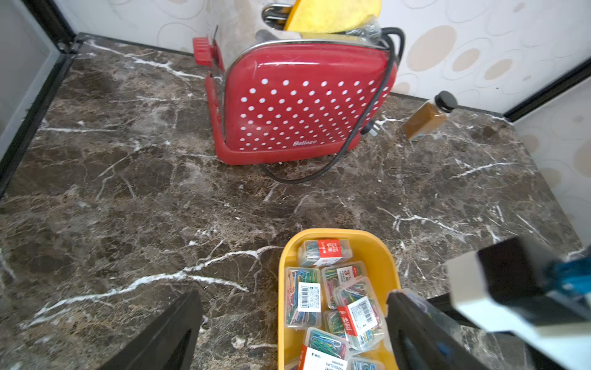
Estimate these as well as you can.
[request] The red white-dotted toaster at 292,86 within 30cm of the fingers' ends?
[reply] yes
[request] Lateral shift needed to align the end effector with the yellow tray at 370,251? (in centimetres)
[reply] 11.5cm right
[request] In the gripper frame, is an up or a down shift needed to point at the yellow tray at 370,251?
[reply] down
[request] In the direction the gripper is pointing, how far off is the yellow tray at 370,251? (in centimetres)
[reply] ~17.0cm
